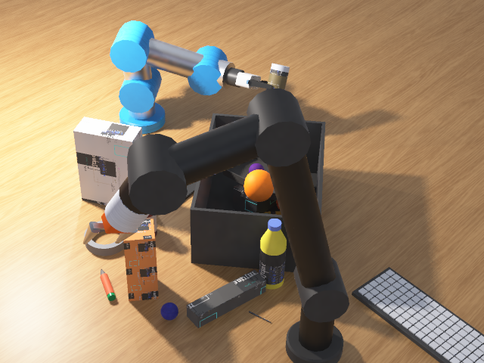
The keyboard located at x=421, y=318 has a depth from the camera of 187 centimeters.
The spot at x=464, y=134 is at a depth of 247 centimeters.
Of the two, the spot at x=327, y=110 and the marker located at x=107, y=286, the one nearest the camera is the marker located at x=107, y=286.
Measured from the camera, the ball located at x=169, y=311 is 184 centimeters away.
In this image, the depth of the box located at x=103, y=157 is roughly 208 centimeters.
